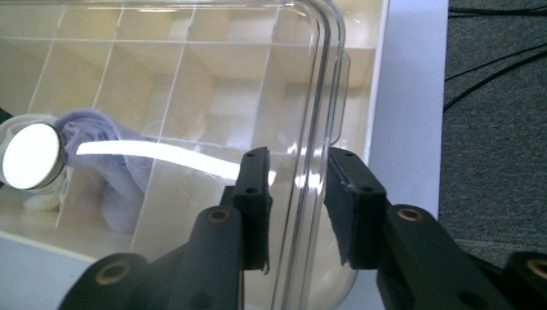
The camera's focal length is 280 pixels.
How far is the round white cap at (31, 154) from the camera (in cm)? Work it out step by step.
Real size ≈ 3.5 cm
Endpoints: (15, 187), (47, 125)
Size in the image = √((47 - 15)² + (187 - 125)²) = 70 px
Distance = focal length × real size / size in the image = 280 × 3.5 / 70 = 14.0 cm
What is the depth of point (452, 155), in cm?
76.3
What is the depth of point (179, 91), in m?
0.177
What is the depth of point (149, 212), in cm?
16.7
